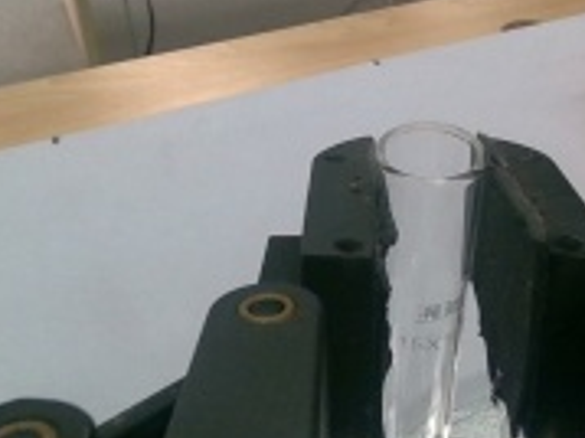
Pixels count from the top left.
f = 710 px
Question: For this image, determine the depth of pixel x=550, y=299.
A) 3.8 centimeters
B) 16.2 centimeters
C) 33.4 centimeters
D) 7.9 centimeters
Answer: D

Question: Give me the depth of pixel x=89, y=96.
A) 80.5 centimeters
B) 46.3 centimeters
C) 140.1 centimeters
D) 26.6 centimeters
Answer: B

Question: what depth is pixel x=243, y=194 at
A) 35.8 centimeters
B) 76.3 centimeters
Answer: A

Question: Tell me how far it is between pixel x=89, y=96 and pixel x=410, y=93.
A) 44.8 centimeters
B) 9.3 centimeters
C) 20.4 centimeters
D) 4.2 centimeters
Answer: C

